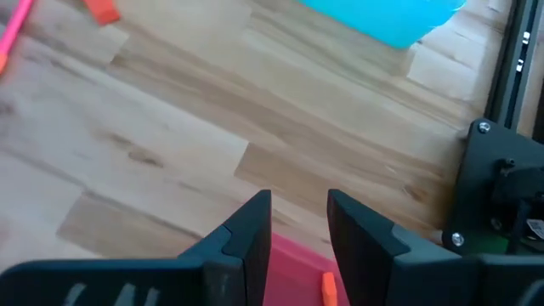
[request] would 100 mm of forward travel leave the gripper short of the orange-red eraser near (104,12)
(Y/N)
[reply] Y
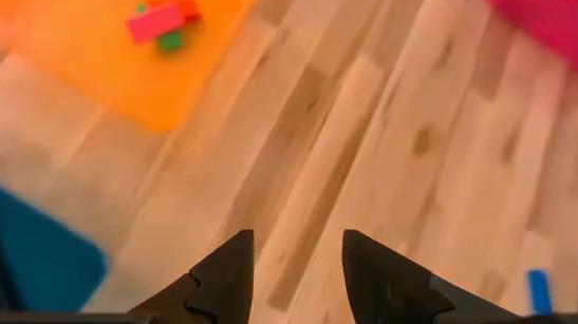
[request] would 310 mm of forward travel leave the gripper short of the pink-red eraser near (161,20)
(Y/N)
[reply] N
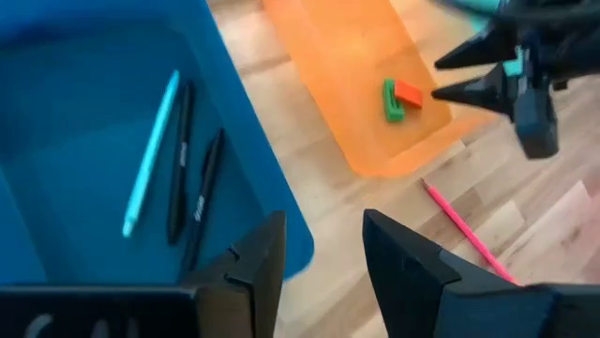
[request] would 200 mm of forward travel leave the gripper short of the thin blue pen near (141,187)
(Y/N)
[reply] N
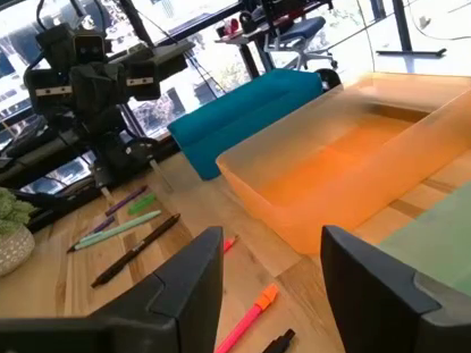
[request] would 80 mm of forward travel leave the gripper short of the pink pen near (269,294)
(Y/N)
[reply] Y
